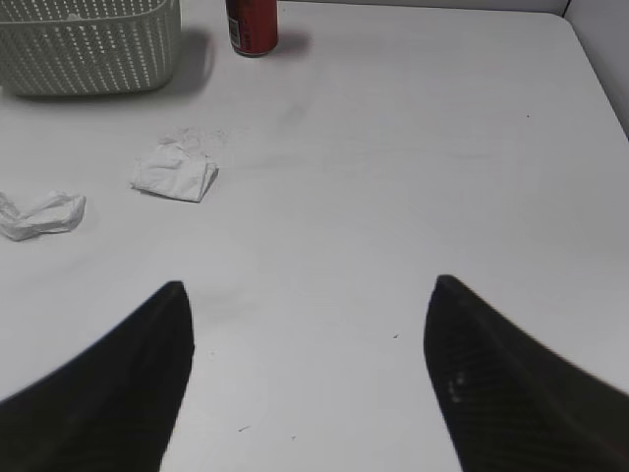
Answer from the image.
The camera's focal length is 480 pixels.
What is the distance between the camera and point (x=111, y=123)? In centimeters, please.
47.8 centimeters
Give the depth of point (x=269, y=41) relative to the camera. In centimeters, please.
54.7 centimeters
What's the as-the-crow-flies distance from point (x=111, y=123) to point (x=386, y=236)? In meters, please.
0.293 meters
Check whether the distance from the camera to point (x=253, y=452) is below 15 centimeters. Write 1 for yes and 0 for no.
0
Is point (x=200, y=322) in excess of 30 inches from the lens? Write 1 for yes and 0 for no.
0
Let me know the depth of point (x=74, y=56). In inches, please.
17.6 inches
